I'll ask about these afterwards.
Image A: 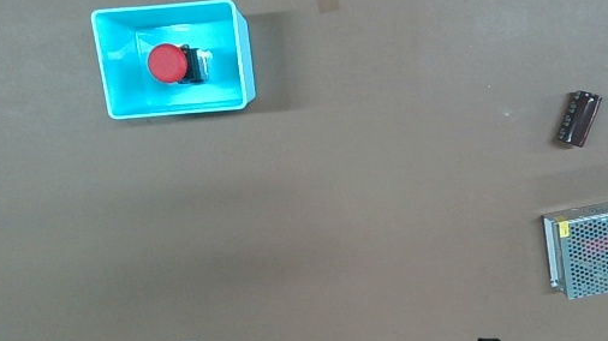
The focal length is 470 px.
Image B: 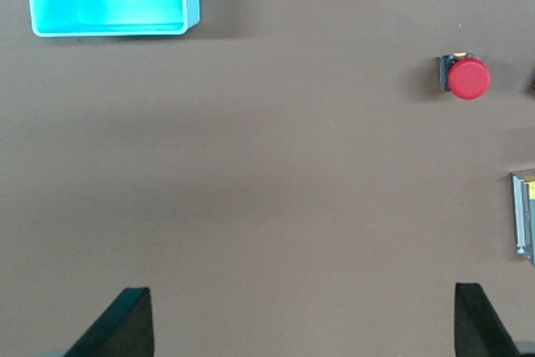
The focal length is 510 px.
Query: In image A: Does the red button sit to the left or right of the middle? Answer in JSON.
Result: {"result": "left"}
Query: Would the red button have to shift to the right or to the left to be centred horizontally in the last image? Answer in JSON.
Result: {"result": "left"}
